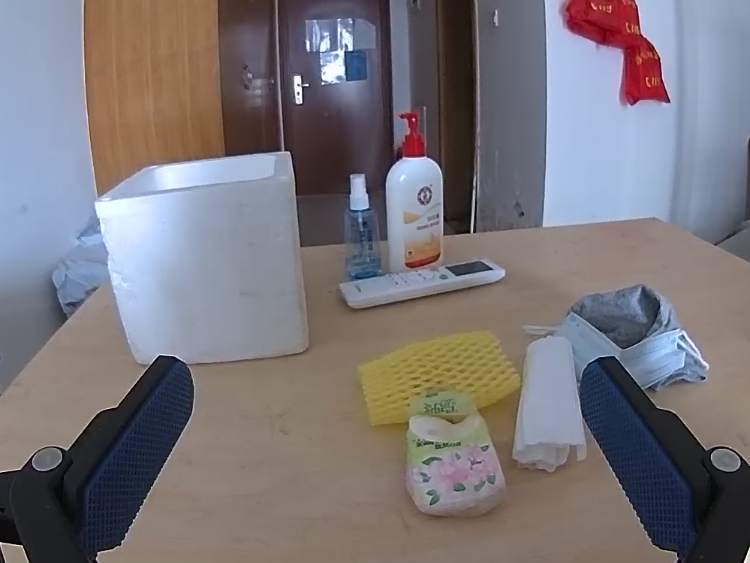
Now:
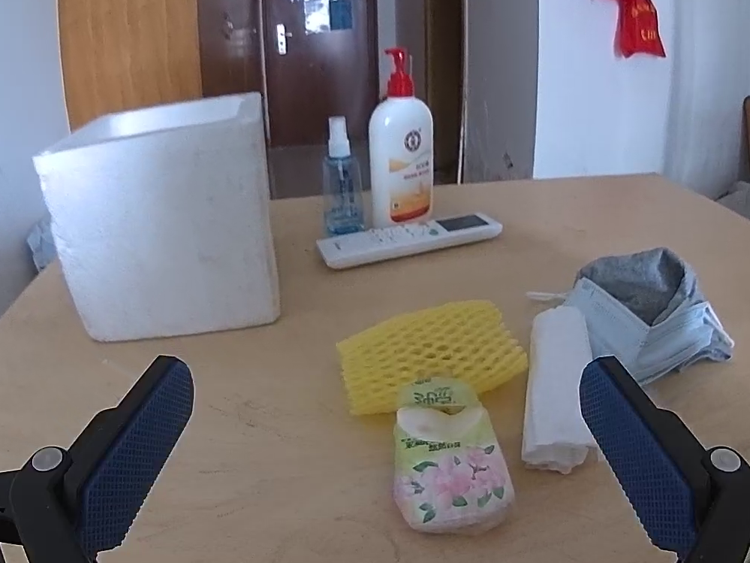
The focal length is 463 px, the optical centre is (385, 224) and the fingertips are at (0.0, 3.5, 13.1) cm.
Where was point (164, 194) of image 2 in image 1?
[212, 239]
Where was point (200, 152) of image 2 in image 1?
[243, 205]
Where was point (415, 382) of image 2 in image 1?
[425, 395]
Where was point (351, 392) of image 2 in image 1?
[370, 404]
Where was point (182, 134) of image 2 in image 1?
[228, 188]
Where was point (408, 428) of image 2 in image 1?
[418, 432]
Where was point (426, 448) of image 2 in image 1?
[433, 447]
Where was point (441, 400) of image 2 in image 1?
[446, 409]
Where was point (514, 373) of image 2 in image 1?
[508, 391]
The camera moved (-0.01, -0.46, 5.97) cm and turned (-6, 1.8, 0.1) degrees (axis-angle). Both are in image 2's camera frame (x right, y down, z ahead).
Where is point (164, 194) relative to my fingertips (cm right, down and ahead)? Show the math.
Match in image 1: (212, 239)
Lens distortion: too large to triangulate
Estimated depth ≈ 29.0 cm
Right of the camera ≈ -15.0 cm
Down from the camera ≈ -2.1 cm
Offset = (right, down, depth) - fingertips = (-15.0, -2.1, 29.0) - (0.0, 3.5, 13.1) = (-15.0, -5.6, 15.9) cm
Between the fingers? no
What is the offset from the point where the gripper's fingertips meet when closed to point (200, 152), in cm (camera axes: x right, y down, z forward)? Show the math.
Match in image 1: (243, 205)
Lens distortion: too large to triangulate
Estimated depth ≈ 28.7 cm
Right of the camera ≈ -12.3 cm
Down from the camera ≈ -4.8 cm
Offset = (right, down, depth) - fingertips = (-12.3, -4.8, 28.7) - (0.0, 3.5, 13.1) = (-12.3, -8.3, 15.6) cm
Between the fingers? no
